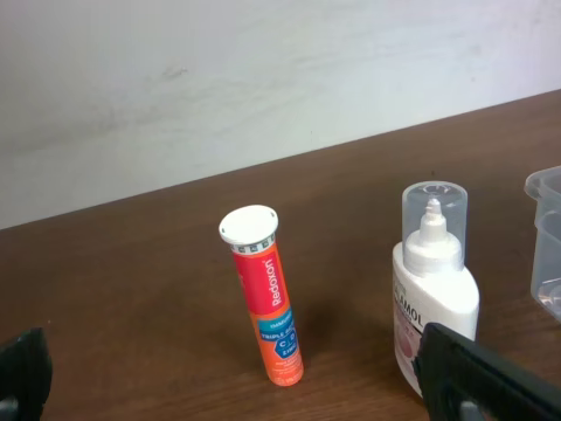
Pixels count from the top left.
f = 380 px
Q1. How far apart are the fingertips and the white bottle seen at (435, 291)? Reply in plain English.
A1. I estimate 14.8 cm.

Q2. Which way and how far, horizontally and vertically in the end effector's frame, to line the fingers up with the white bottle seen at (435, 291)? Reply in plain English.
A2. It's 10.5 cm right and 5.3 cm down.

